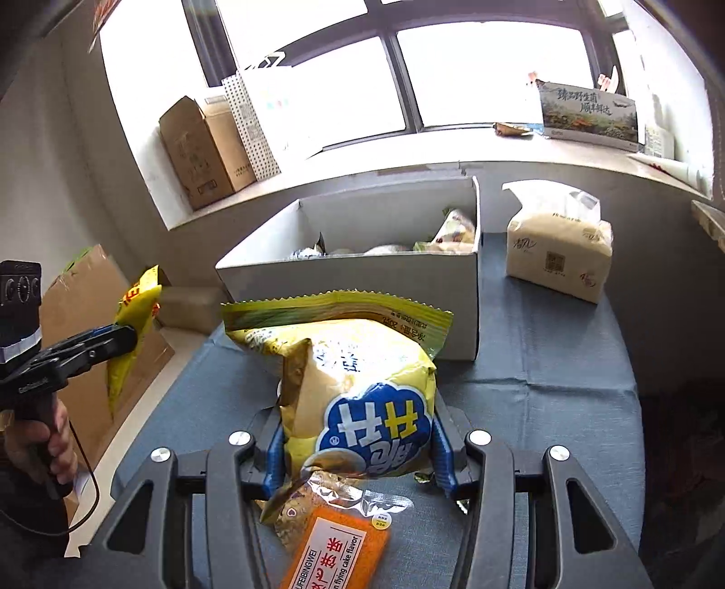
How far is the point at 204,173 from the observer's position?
73.4 cm

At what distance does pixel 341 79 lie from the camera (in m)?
0.77

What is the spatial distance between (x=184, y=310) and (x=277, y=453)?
3.399ft

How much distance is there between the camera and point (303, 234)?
45.4 centimetres

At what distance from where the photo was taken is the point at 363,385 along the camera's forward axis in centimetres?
8.3

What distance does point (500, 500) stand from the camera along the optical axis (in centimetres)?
4.9

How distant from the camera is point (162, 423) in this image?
0.30 m

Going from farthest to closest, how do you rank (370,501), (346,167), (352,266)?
(346,167), (352,266), (370,501)

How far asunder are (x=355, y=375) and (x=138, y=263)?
1.50 m

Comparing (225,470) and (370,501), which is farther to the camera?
(370,501)

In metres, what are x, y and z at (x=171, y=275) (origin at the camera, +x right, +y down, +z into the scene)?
(-0.784, -0.161, 0.983)

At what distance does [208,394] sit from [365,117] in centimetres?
102.8

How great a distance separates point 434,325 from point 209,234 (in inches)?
30.79

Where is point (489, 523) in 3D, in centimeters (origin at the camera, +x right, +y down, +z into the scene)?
(2.9, 4.6, 4.3)

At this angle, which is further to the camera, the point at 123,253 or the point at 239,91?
the point at 123,253

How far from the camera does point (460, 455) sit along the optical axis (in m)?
0.07

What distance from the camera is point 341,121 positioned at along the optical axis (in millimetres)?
899
